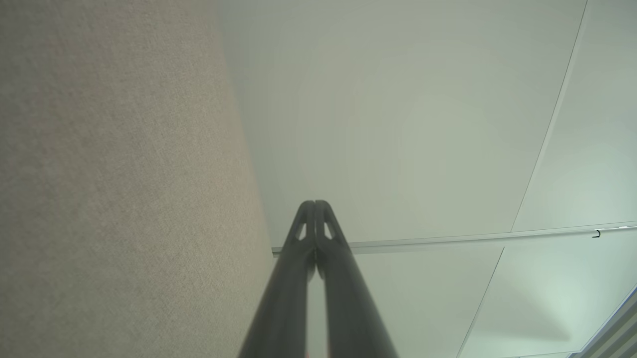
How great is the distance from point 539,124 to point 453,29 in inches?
16.05

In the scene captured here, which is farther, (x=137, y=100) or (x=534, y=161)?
(x=534, y=161)

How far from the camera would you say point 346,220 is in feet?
3.061

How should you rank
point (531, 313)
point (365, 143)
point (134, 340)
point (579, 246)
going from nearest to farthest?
point (134, 340) → point (365, 143) → point (579, 246) → point (531, 313)

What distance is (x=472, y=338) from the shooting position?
116.4cm

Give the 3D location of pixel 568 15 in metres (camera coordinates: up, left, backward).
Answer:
(0.458, -0.649, -0.584)

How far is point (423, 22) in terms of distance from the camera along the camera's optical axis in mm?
626

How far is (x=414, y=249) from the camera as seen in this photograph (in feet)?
3.296

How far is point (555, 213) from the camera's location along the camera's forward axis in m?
0.894

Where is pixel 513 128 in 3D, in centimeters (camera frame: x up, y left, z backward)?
(19.7, -60.6, -74.1)

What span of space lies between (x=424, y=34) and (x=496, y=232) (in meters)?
0.775

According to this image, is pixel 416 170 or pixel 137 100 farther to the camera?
pixel 416 170

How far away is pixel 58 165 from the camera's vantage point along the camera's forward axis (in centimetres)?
12.6

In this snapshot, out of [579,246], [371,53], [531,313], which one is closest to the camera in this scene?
[371,53]

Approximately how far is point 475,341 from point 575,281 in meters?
0.517

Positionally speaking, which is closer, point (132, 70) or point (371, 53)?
point (132, 70)

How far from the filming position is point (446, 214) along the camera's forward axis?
2.982 feet

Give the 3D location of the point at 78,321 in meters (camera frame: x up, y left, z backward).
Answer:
(-0.075, 0.138, -0.132)

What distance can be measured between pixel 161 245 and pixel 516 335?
158.9 cm

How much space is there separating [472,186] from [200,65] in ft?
2.917

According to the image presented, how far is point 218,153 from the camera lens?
0.316 meters

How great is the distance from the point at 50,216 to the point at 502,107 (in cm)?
94.7

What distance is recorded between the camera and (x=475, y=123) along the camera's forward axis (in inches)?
29.15
